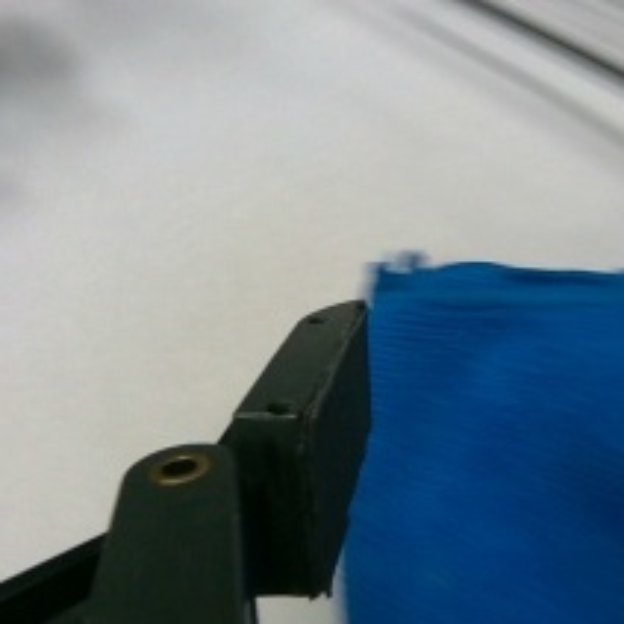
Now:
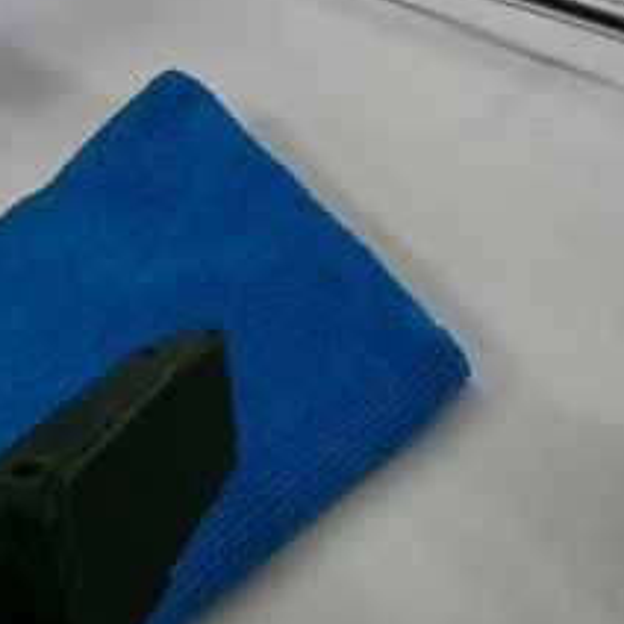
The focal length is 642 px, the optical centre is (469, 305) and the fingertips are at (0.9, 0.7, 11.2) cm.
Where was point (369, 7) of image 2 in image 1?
[498, 86]
